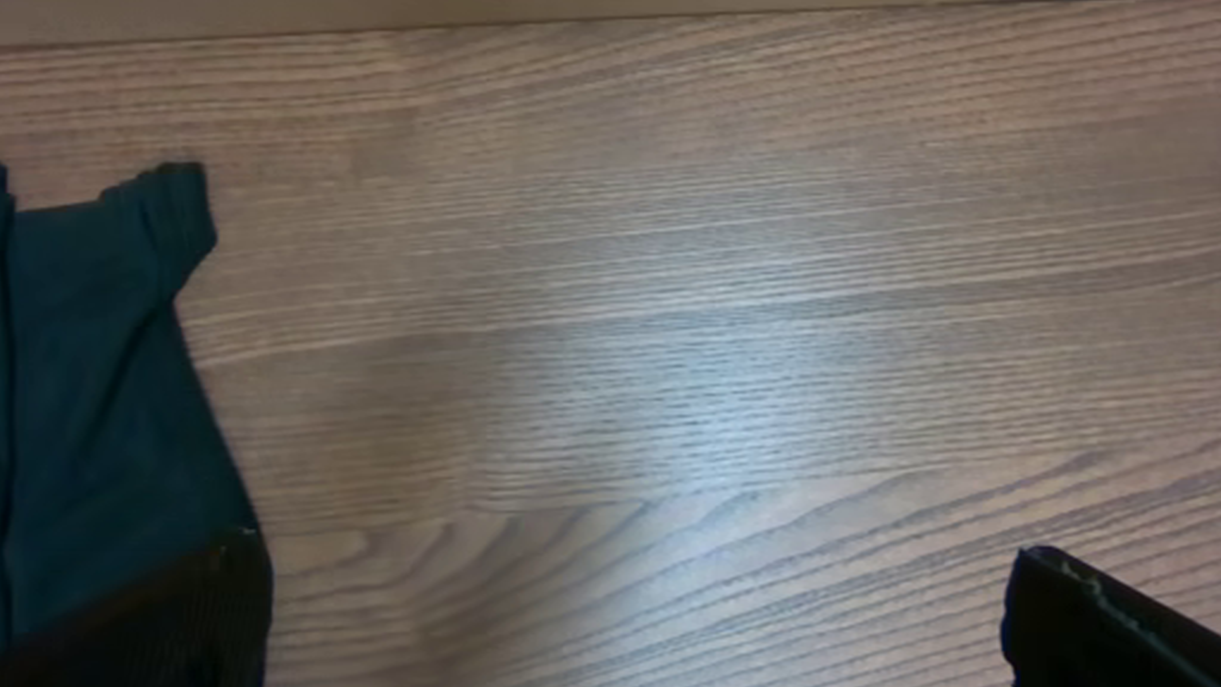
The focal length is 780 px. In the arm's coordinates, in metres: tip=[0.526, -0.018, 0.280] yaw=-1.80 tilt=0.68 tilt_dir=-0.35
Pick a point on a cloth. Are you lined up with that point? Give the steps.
Cloth: at (58, 478)
Spot straight below the gripper: (578, 497)
Gap right in the image ≈ -0.232 m
Gap up in the image ≈ 0.005 m
Image right, in the arm's axes = (cos(yaw), sin(yaw)) = (cos(-1.80), sin(-1.80)) = (-0.227, -0.974)
Image up, in the arm's axes = (-sin(yaw), cos(yaw)) = (0.974, -0.227)
Move = gap right × image right + gap up × image up = -0.232 × (-0.227, -0.974) + 0.005 × (0.974, -0.227) = (0.058, 0.225) m
New position = tip + move = (0.526, -0.018) + (0.058, 0.225) = (0.584, 0.207) m
Length of the move = √(0.058² + 0.225²) = 0.232 m
Lined up (within 0.02 m)? 0.232 ≥ 0.02, so no
